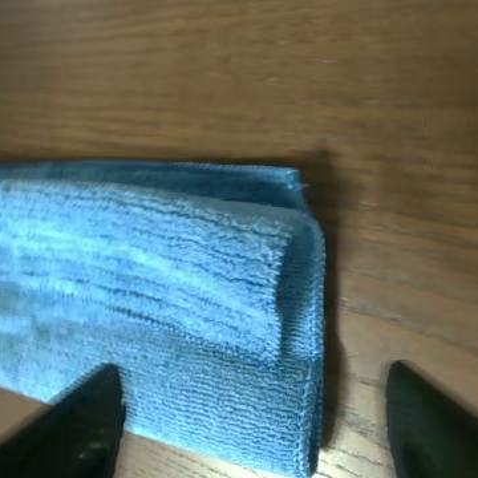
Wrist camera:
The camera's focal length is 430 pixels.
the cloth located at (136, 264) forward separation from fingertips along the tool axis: 8.8 cm
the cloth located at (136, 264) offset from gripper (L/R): 4.8 cm to the left
